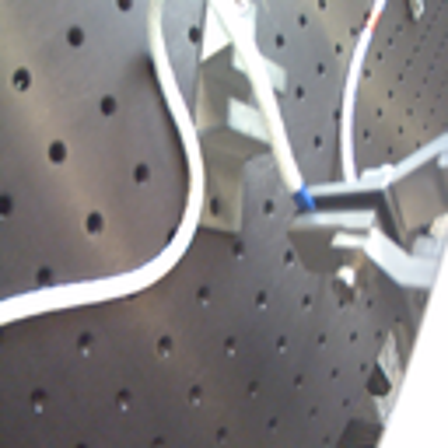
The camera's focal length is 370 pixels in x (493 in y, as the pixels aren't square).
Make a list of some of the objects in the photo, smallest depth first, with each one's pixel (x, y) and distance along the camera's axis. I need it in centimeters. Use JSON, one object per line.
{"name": "white cable", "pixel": [82, 292], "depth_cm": 12.4}
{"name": "metal bracket", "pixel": [229, 127], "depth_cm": 13.6}
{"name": "white cable", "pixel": [348, 155], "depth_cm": 20.8}

